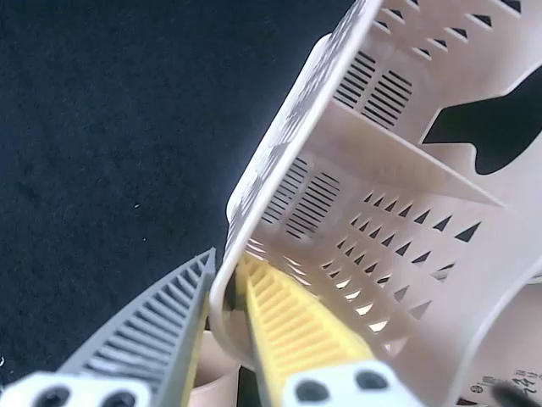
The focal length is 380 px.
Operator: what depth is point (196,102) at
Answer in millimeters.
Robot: 269 mm
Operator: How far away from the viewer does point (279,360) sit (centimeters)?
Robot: 8 cm
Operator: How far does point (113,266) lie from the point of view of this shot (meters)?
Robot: 0.28 m
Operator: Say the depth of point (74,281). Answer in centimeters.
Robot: 28 cm
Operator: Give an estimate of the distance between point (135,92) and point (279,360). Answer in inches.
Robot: 9 in
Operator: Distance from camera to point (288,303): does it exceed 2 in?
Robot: yes
